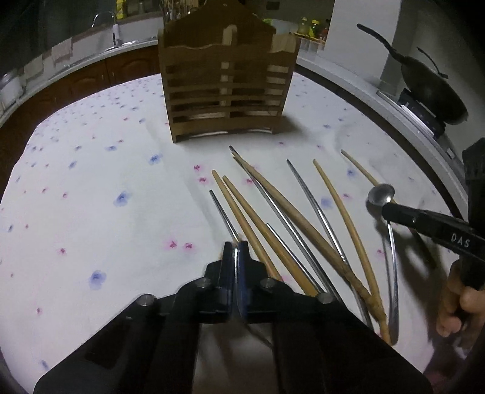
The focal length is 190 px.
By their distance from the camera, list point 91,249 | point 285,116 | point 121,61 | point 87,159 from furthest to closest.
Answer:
1. point 121,61
2. point 285,116
3. point 87,159
4. point 91,249

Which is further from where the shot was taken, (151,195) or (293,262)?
(151,195)

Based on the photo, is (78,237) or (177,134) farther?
(177,134)

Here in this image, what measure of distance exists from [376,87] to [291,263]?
0.79 metres

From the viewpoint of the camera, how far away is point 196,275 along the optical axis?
0.13 m

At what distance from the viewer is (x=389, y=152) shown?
258 millimetres

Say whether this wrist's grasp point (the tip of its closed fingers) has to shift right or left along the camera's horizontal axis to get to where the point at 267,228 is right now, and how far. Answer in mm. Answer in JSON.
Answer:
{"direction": "right", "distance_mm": 29}

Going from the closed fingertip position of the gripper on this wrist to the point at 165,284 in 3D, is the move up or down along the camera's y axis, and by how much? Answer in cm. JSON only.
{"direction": "down", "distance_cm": 2.6}

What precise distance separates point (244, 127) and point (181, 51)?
0.407 feet

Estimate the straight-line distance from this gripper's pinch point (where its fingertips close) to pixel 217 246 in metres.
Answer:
0.02

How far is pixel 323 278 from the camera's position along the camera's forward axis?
13.0 centimetres

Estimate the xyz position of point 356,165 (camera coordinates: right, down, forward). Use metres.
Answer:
(0.173, -0.048, 0.219)

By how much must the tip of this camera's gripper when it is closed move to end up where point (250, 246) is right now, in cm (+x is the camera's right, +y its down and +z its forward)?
(1.4, 0.2, 1.5)

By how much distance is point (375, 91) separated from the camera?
0.41 m

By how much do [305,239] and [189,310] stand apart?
4.66 inches

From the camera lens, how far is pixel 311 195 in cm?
18.0

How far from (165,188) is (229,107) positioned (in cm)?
11.4

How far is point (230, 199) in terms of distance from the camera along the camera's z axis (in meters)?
0.17

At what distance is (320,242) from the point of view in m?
0.15

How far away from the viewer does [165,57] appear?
12.7 centimetres

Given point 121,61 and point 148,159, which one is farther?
point 121,61

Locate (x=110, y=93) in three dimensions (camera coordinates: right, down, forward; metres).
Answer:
(-0.292, -0.253, 0.319)

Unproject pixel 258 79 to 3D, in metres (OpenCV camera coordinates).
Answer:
(0.027, -0.130, 0.172)

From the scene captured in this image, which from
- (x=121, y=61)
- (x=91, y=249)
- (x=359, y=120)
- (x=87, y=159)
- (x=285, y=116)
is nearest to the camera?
(x=91, y=249)

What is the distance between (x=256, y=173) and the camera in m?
0.19

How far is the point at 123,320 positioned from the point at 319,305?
0.257 feet

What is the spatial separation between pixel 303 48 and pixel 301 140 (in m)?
0.96
